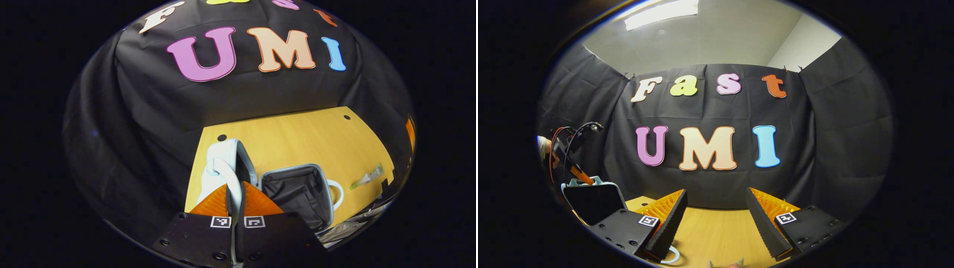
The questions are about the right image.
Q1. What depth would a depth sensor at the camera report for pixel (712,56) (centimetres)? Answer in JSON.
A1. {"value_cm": 182}

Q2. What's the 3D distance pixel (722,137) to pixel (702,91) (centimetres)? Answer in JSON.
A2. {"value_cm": 44}

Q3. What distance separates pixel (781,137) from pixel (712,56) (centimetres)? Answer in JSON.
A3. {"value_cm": 217}

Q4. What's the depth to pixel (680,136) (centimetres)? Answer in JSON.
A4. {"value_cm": 76}

